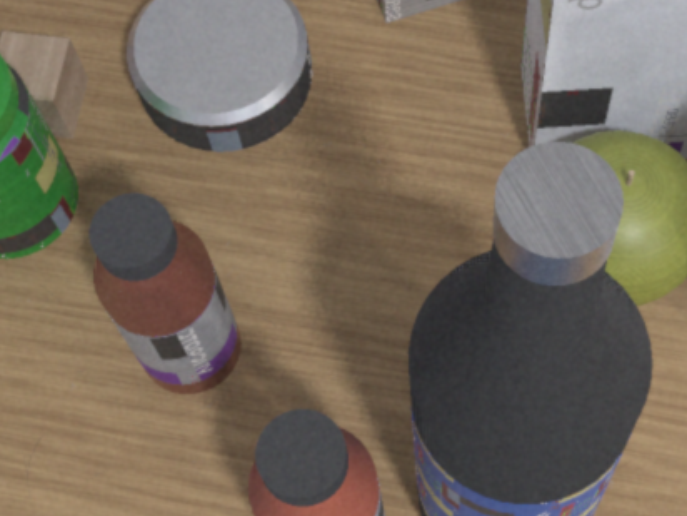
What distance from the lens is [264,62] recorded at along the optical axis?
64.2 centimetres

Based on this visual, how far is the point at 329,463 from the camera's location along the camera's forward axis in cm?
45.1

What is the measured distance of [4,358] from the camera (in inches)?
24.86

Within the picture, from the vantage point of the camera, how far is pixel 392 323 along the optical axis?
625 mm

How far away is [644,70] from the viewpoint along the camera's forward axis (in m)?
0.569

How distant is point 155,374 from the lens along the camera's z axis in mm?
600

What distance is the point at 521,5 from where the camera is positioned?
2.252 ft
